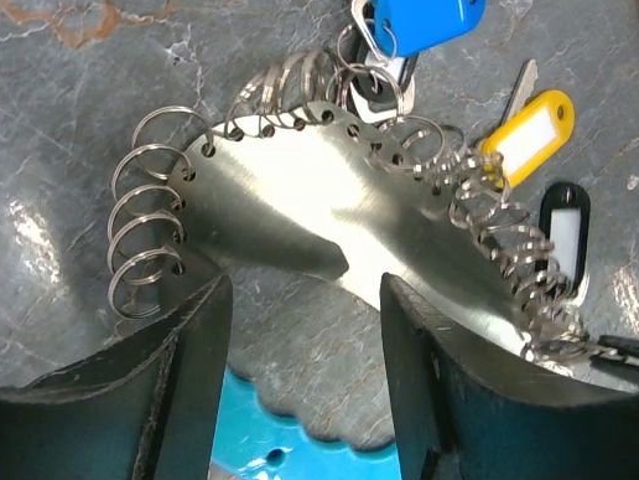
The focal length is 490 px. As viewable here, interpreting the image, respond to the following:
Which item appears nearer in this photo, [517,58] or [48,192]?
[48,192]

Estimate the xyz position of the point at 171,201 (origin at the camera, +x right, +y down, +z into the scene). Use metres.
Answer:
(-0.043, -0.011, 0.140)

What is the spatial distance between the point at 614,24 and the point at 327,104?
0.13 m

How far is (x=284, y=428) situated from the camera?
0.17 m

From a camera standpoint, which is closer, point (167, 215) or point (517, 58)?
point (167, 215)

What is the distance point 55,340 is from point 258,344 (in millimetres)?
60

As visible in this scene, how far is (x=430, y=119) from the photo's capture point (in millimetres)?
167

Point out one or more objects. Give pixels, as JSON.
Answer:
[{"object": "keyring", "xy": [302, 195]}]

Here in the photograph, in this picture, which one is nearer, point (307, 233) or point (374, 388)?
point (307, 233)

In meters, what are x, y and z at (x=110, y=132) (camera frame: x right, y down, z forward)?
(-0.057, -0.030, 0.131)

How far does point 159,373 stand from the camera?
0.08 m

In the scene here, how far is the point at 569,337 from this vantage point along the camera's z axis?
20.2 centimetres

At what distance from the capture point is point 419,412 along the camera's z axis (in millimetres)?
98

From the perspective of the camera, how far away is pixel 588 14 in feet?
0.60

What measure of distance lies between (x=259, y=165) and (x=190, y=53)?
37mm

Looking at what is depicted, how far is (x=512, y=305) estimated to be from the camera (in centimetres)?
19.3

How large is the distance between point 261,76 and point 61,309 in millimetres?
89

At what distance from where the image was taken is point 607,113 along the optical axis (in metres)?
0.20
